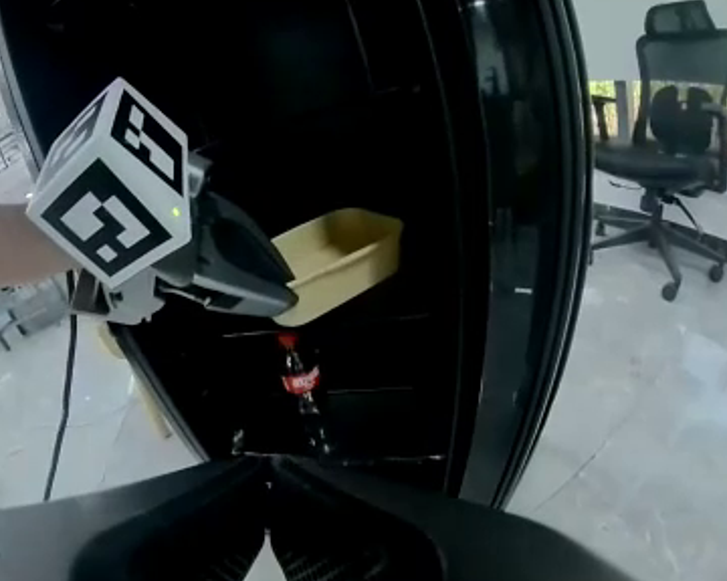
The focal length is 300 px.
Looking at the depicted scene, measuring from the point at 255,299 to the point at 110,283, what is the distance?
4.04 inches

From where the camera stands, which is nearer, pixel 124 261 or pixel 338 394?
pixel 124 261

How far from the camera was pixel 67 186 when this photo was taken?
0.307 feet

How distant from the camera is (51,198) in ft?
0.304

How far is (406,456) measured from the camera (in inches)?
14.93

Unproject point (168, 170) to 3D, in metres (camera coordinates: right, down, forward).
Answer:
(-0.097, -0.066, 0.132)

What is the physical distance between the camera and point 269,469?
8.7 cm

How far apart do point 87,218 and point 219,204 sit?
0.113 metres

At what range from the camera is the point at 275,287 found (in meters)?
0.230

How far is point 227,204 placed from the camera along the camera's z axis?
0.223 m

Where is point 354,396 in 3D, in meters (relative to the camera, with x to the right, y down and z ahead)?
(-0.009, 0.156, 0.439)

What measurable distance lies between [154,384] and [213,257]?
0.572 ft

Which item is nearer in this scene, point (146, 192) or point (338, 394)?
point (146, 192)

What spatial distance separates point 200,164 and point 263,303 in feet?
0.364

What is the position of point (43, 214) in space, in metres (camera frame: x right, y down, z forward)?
(-0.150, -0.042, 0.095)

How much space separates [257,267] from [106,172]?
0.474ft

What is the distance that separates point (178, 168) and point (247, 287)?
95mm

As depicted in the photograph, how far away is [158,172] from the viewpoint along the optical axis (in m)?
0.123

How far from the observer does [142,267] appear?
137mm

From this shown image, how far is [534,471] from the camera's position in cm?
53.5
